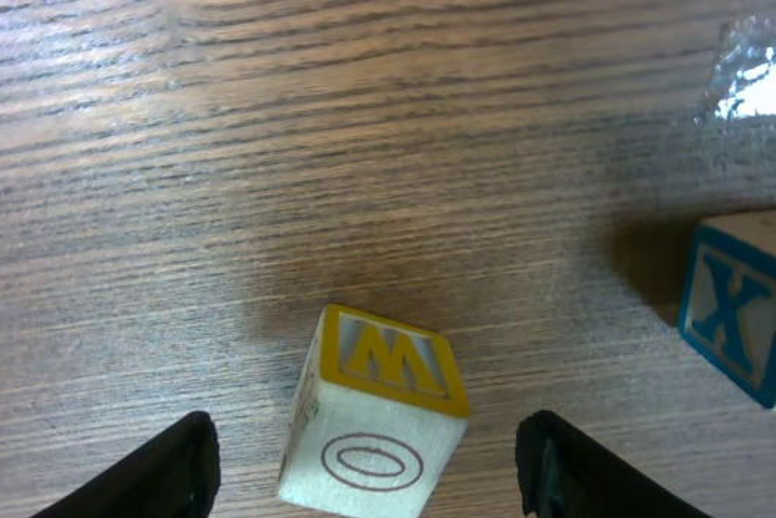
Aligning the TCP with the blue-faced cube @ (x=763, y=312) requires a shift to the right.
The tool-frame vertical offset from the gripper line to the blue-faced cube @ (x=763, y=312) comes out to one inch up.
